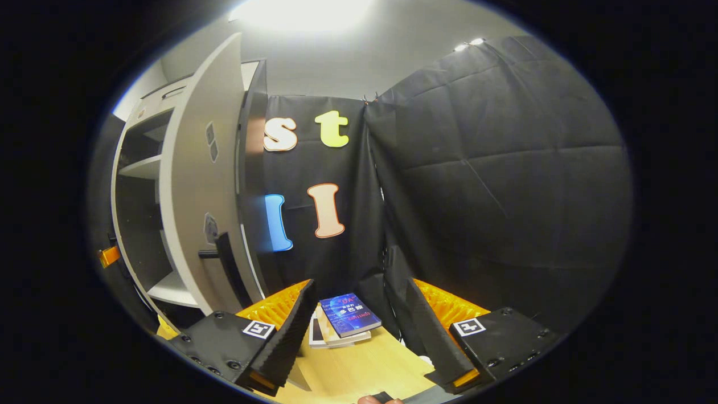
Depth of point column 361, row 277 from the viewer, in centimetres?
About 99.2 centimetres.

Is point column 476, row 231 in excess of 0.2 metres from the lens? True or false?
true

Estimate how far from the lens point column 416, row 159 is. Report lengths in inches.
Point column 416, row 159 sits about 28.5 inches away.

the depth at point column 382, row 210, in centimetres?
That's 100.2 centimetres.

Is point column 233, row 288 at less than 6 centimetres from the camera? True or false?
false

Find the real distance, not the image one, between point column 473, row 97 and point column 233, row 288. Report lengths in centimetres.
75.6 centimetres

